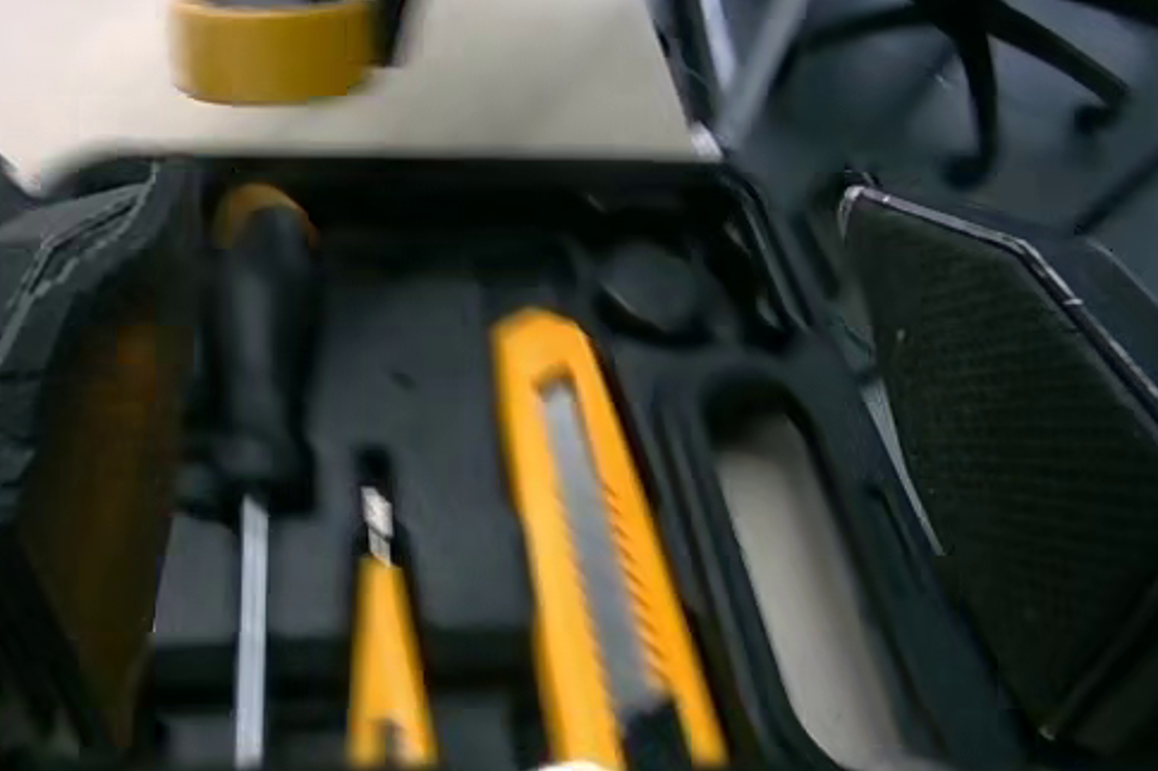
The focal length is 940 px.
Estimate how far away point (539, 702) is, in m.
0.188
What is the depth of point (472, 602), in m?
0.197
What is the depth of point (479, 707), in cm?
18.7
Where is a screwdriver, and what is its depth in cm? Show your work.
Pixel: (261, 310)
Edge pixels: (215, 475), (310, 477)
Size in the image = sqrt((310 - 215)^2 + (477 - 475)^2) = 95 px
Actual size: about 2.1 cm
Depth = focal length * actual size / size in the image = 940 * 2.1 / 95 = 20.8 cm
